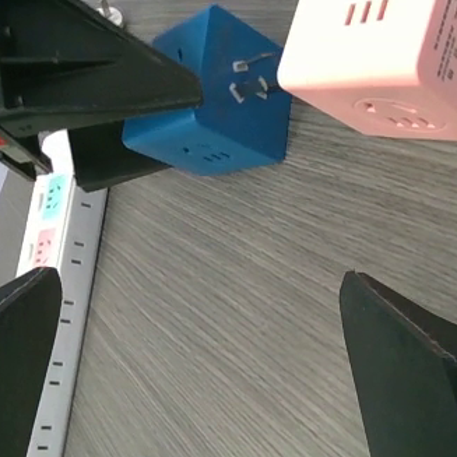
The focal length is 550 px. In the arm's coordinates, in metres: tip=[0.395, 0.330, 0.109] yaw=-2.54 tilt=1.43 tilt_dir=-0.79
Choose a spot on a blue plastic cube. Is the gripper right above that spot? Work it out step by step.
Blue plastic cube: pixel (238, 130)
Spot straight below the gripper: (387, 341)
Offset right in the picture ≈ -0.039 m
Offset up in the picture ≈ 0.098 m
Picture right, in the arm's axes = (cos(yaw), sin(yaw)) = (cos(-2.54), sin(-2.54)) = (-0.824, -0.566)
Picture up, in the arm's axes = (-sin(yaw), cos(yaw)) = (0.566, -0.824)
Move = offset right × picture right + offset up × picture up = -0.039 × (-0.824, -0.566) + 0.098 × (0.566, -0.824) = (0.088, -0.059) m
Target = tip + move = (0.395, 0.330) + (0.088, -0.059) = (0.483, 0.271) m
Length of the move = √(0.088² + (-0.059)²) = 0.106 m
Lined up (within 0.02 m)? 0.106 ≥ 0.02, so no
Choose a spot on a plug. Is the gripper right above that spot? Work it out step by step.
Plug: pixel (418, 24)
Spot straight below the gripper: (387, 341)
Offset right in the picture ≈ 0.062 m
Offset up in the picture ≈ 0.066 m
Picture right, in the arm's axes = (cos(yaw), sin(yaw)) = (cos(-2.54), sin(-2.54)) = (-0.824, -0.566)
Picture up, in the arm's axes = (-sin(yaw), cos(yaw)) = (0.566, -0.824)
Move = offset right × picture right + offset up × picture up = 0.062 × (-0.824, -0.566) + 0.066 × (0.566, -0.824) = (-0.014, -0.089) m
Target = tip + move = (0.395, 0.330) + (-0.014, -0.089) = (0.381, 0.241) m
Length of the move = √((-0.014)² + (-0.089)²) = 0.090 m
Lined up (within 0.02 m)? 0.090 ≥ 0.02, so no
